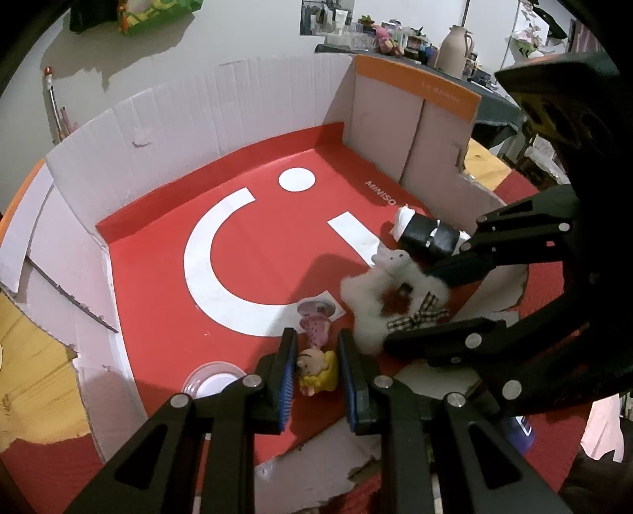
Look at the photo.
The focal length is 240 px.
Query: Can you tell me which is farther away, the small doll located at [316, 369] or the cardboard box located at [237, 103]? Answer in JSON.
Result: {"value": "cardboard box"}
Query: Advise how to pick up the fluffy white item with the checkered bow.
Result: Grip its soft body gently and avoid pulling on the bow.
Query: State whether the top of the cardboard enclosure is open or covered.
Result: The top is open.
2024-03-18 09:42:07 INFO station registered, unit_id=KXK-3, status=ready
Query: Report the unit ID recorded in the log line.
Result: The recorded unit ID is KXK-3.
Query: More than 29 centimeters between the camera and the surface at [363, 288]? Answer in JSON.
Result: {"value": false}
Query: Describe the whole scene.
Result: A black gripper reaches toward small toys and other items inside a low cardboard enclosure with a red and white base. The enclosure sits on a wooden surface with red material around it, and a cluttered table stands against a pale wall in the background.
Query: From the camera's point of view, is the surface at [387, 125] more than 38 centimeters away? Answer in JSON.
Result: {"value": false}
